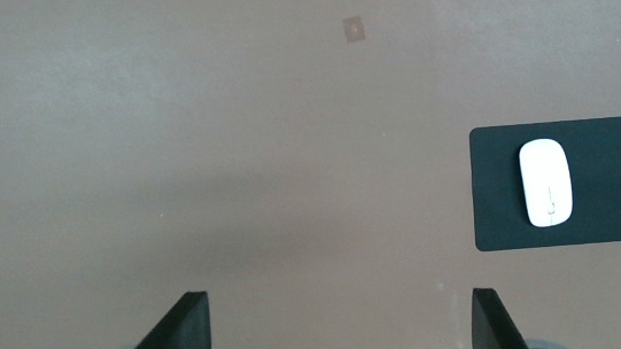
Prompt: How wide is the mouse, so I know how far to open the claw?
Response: 0.059 m

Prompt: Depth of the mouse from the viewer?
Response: 0.553 m

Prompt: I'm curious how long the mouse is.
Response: 0.109 m

